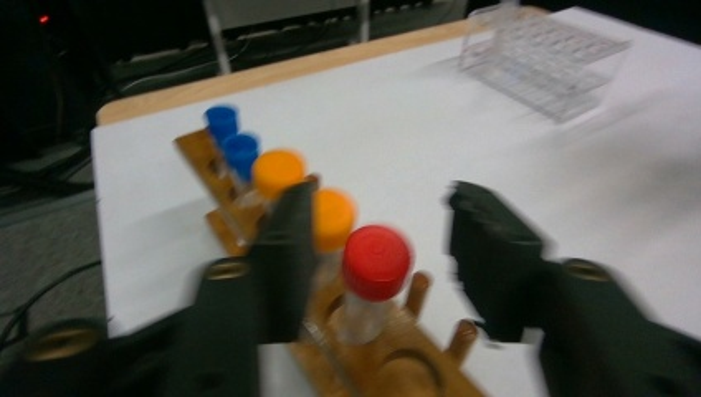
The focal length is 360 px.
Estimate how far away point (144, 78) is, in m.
1.769
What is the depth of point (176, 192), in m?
0.316
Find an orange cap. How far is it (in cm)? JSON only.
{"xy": [278, 166], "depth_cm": 14.6}
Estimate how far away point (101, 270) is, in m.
1.001
